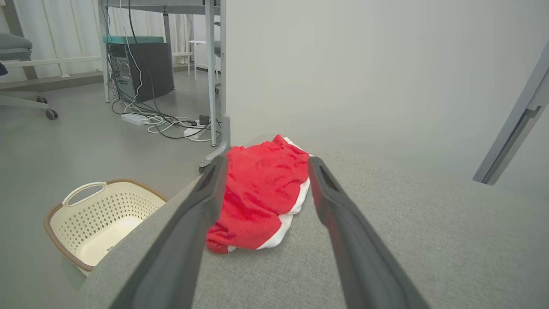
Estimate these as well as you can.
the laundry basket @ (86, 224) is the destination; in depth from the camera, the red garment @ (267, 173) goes farther
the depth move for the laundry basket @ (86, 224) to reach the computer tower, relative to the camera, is farther
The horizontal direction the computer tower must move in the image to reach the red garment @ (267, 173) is right.
